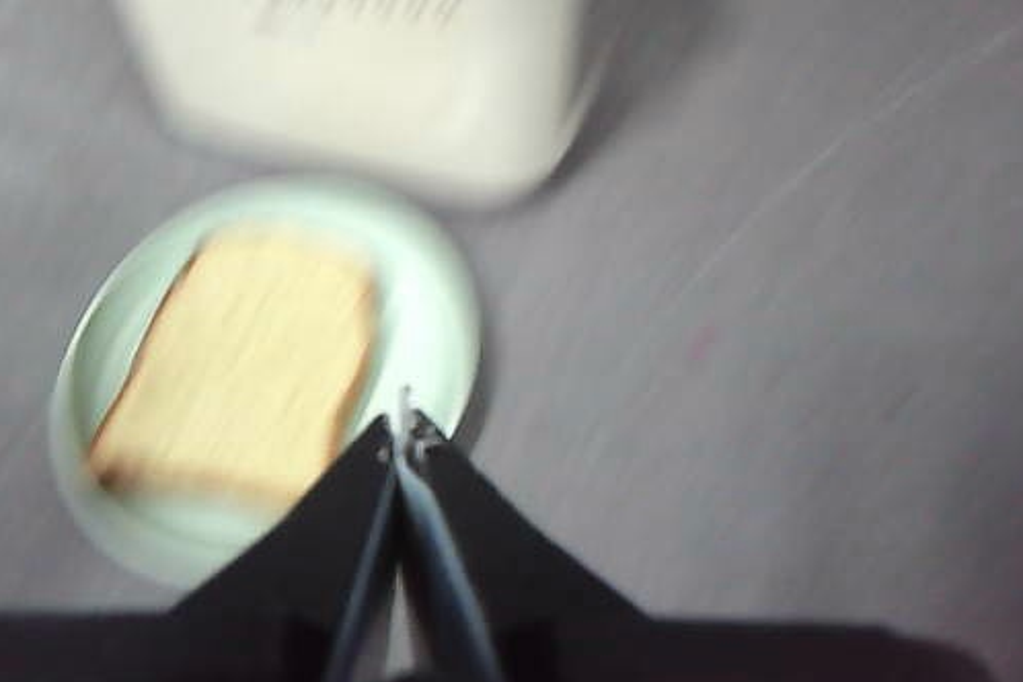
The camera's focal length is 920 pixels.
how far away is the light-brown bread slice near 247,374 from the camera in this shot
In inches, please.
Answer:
17.4
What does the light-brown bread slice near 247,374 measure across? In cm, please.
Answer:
11.0
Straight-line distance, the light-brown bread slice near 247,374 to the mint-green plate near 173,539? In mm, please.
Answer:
80
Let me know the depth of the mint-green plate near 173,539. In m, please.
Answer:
0.415
